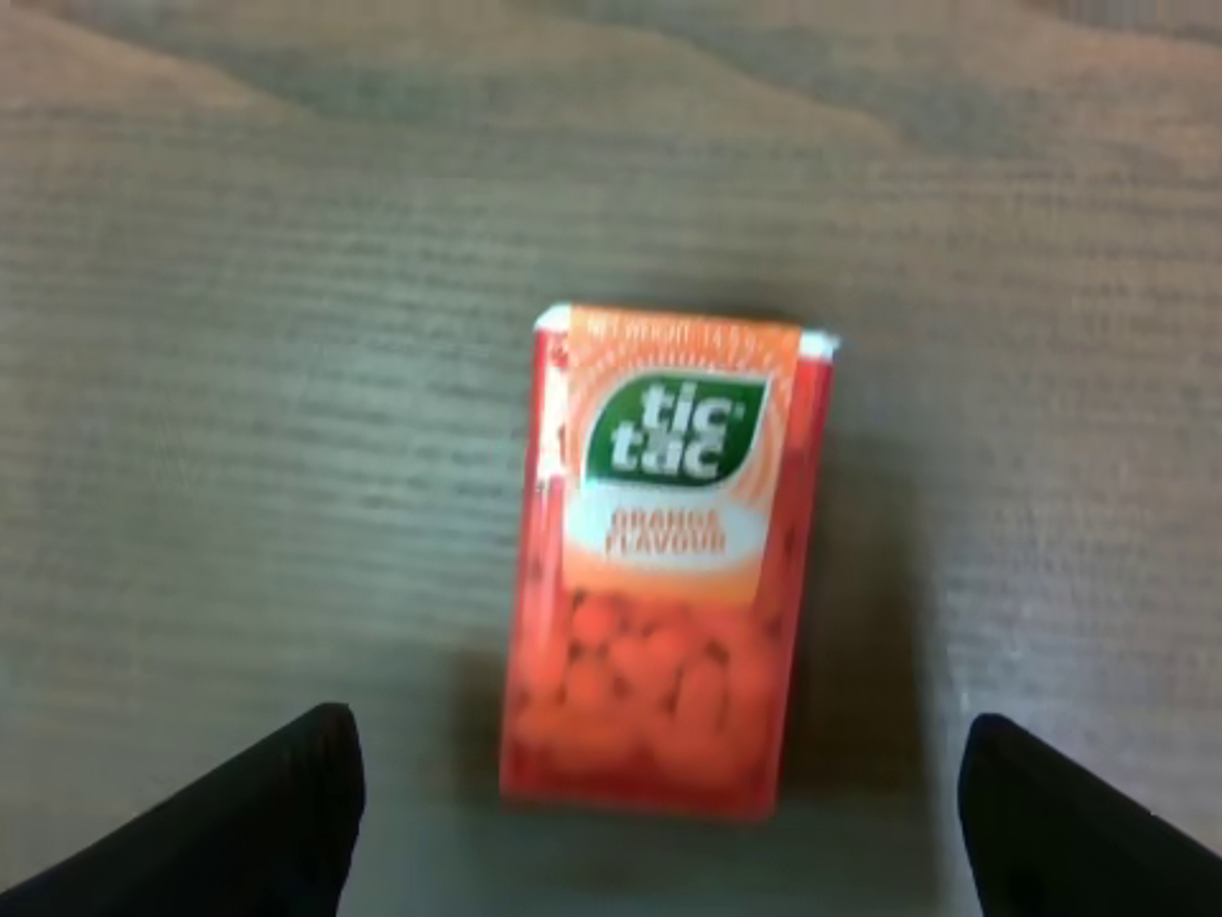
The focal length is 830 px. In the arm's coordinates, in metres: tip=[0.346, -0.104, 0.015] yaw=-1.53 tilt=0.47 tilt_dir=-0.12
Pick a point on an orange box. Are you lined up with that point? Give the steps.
Orange box: pixel (668, 574)
Where the gripper would land: (644, 741)
Offset right in the image ≈ 0.003 m
Offset up in the image ≈ 0.021 m
Image right, in the arm's axes = (cos(yaw), sin(yaw)) = (cos(-1.53), sin(-1.53)) = (0.041, -0.999)
Image up, in the arm's axes = (-sin(yaw), cos(yaw)) = (0.999, 0.041)
Move = offset right · image right + offset up · image up = 0.003 · (0.041, -0.999) + 0.021 · (0.999, 0.041) = (0.021, -0.002) m
New position = tip + move = (0.346, -0.104) + (0.021, -0.002) = (0.367, -0.106) m
Distance to move = √(0.021² + (-0.002)²) = 0.021 m
Lined up (within 0.02 m)? 0.021 ≥ 0.02, so no
